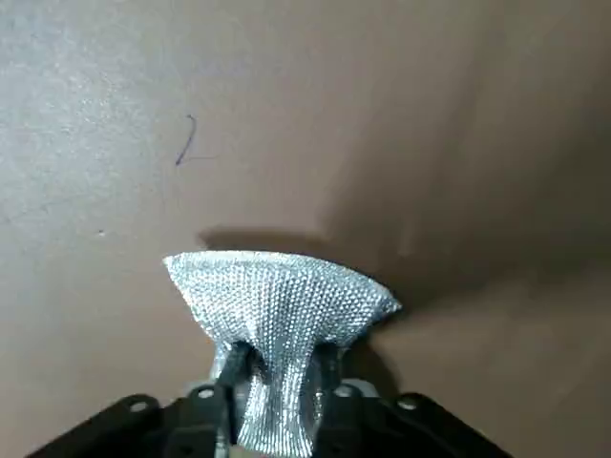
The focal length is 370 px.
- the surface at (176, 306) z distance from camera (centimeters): 17
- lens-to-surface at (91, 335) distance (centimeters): 20
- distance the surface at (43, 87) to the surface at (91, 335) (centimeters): 13
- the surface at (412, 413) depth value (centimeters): 10
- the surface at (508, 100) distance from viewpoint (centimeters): 11
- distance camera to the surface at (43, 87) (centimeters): 12
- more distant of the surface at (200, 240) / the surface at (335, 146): surface at (200, 240)
